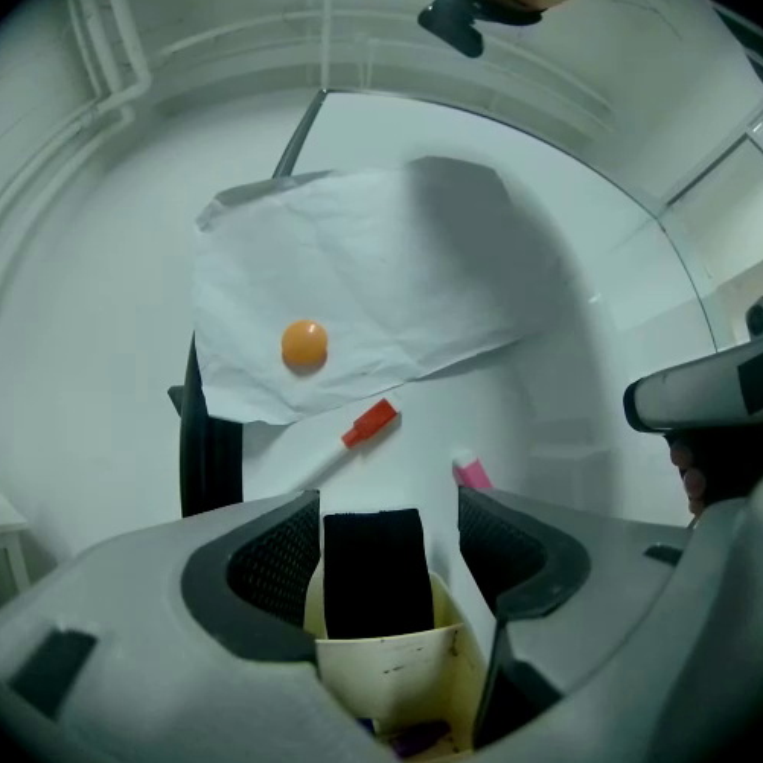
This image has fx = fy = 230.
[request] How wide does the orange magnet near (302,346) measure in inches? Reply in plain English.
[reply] It measures about 1.1 in.
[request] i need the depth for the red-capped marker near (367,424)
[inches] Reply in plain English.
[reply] Around 5.1 in.
